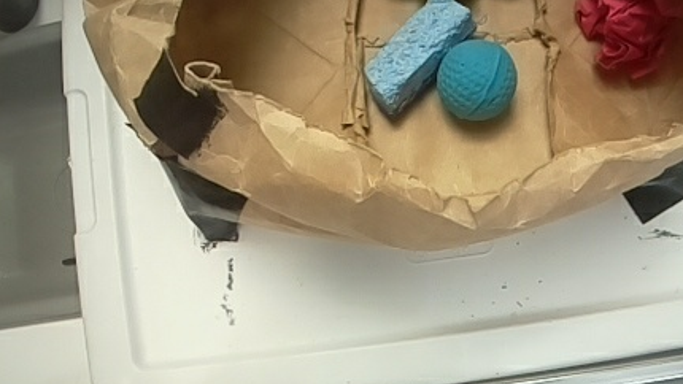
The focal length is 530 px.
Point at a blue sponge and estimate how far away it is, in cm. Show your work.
Location: (405, 64)
Edge pixels: (375, 99), (461, 5)
Size in pixels = √((461 - 375)² + (99 - 5)²) = 127 px
True size ≈ 6.4 cm
Distance = focal length · true size / size in pixels = 530 · 6.4 / 127 = 26.7 cm
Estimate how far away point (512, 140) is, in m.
0.277
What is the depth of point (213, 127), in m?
0.166
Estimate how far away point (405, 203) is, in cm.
15.6
